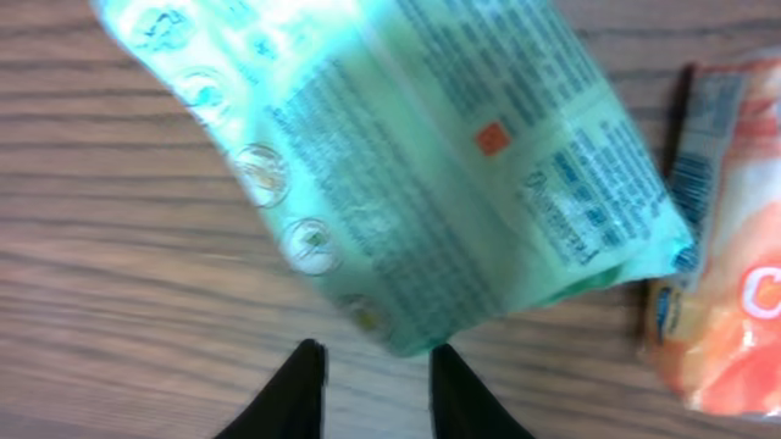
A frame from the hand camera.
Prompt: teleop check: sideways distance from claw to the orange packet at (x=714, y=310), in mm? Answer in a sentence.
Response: For the fingers to line up with the orange packet at (x=714, y=310), the hand should shift 67 millimeters right.

